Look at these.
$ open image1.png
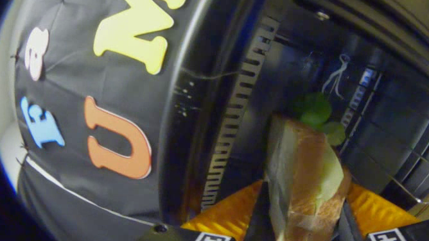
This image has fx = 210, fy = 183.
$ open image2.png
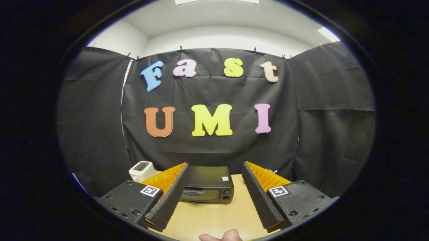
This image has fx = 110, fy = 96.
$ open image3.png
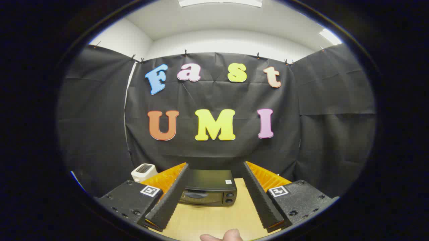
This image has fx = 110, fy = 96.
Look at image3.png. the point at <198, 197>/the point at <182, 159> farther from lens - The point at <182, 159>
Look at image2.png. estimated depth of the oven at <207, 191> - 39 centimeters
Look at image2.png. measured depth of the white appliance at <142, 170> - 50 centimeters
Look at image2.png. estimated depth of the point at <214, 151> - 89 centimeters
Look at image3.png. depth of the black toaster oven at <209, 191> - 40 centimeters
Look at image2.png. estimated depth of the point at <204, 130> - 91 centimeters
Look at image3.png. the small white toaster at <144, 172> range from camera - 50 centimeters
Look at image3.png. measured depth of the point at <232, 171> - 89 centimeters
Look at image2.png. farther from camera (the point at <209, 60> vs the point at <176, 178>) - The point at <209, 60>
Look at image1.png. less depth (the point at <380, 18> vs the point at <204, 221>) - The point at <380, 18>
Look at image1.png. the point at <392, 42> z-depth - 6 centimeters
